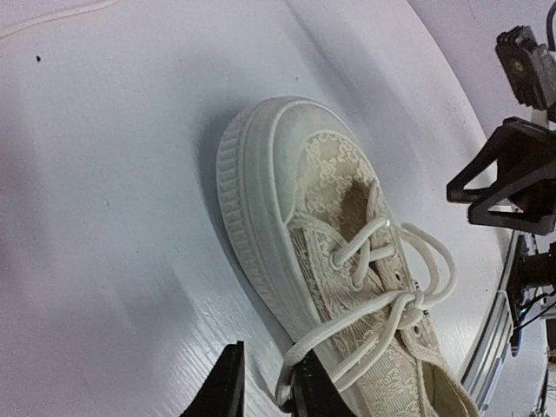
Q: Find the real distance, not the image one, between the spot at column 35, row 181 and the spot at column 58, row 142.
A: 0.9 inches.
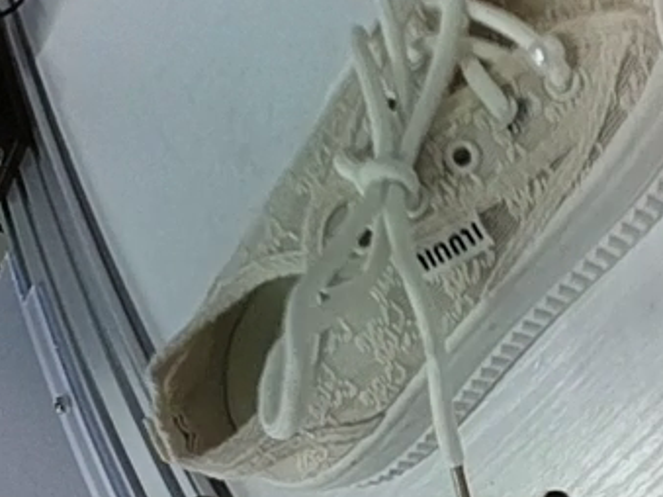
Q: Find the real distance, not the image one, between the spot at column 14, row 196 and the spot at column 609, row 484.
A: 16.8 inches.
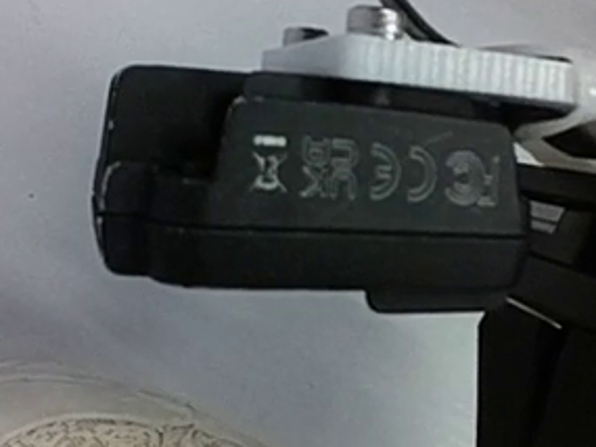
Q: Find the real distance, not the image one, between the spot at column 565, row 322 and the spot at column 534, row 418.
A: 0.8 inches.
